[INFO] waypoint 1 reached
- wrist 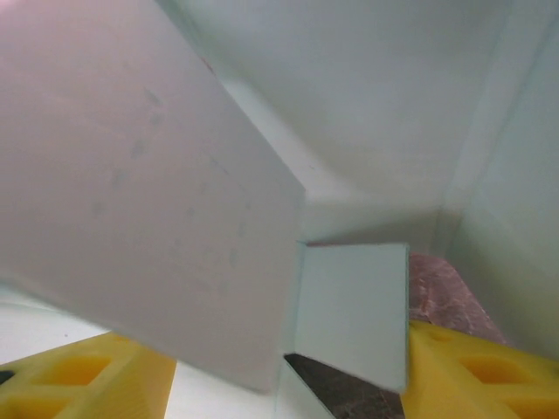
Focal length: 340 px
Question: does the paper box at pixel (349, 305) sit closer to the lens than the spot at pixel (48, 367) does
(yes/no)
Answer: no

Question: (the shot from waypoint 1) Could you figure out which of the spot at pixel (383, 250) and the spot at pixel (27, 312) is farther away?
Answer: spot at pixel (27, 312)

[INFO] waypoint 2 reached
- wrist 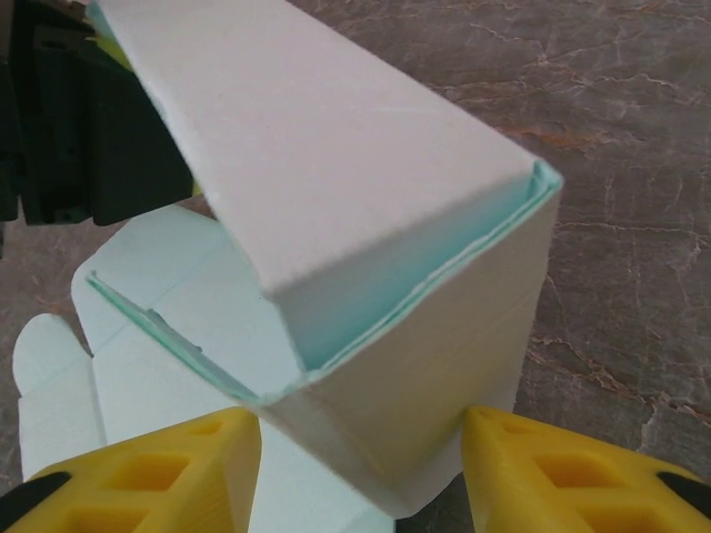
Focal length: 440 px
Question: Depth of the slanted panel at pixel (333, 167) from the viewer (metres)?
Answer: 0.064

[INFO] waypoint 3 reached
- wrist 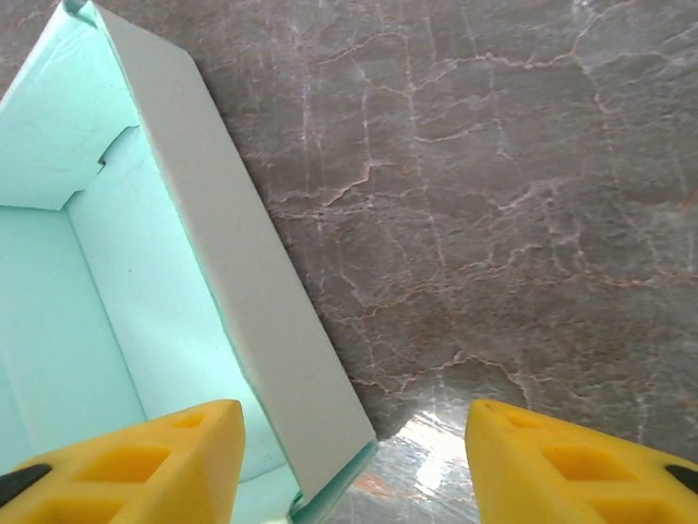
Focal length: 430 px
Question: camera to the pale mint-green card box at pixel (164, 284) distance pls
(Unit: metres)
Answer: 0.167

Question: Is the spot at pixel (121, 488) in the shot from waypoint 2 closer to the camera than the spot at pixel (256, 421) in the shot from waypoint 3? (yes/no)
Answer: yes

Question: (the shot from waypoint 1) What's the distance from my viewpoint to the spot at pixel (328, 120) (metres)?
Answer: 0.089

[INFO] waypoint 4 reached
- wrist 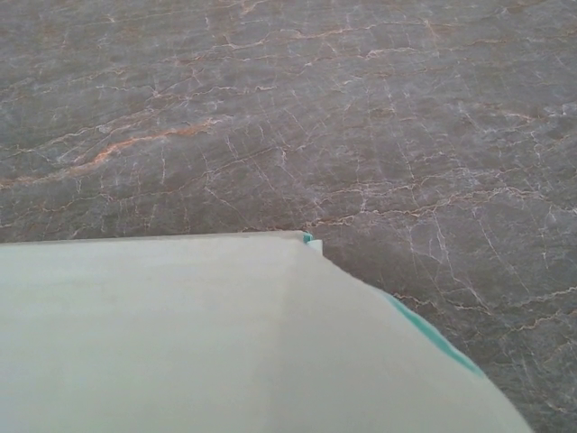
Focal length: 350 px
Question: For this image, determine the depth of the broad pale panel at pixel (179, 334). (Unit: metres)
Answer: 0.179

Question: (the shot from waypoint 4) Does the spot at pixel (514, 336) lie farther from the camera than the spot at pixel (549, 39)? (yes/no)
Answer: no

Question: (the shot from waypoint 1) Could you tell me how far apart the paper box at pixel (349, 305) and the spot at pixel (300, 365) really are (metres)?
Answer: 0.040

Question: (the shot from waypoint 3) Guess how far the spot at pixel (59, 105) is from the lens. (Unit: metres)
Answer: 0.143

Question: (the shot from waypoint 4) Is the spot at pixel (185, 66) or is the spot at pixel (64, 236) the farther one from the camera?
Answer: spot at pixel (185, 66)

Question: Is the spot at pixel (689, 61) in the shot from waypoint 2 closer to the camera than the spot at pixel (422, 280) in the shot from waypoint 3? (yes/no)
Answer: no

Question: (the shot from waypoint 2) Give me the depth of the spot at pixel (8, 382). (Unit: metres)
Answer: 0.265

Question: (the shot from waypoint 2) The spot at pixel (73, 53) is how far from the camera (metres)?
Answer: 0.126

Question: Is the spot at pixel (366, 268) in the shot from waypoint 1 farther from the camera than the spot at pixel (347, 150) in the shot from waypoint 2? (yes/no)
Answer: yes

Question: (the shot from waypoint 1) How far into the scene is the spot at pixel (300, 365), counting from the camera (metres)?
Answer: 0.126

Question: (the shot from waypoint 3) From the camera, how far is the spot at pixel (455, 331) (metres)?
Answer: 0.116

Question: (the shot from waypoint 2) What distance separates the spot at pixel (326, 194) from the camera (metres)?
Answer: 0.061

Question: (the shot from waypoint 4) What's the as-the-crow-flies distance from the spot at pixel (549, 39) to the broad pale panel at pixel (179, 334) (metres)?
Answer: 0.340

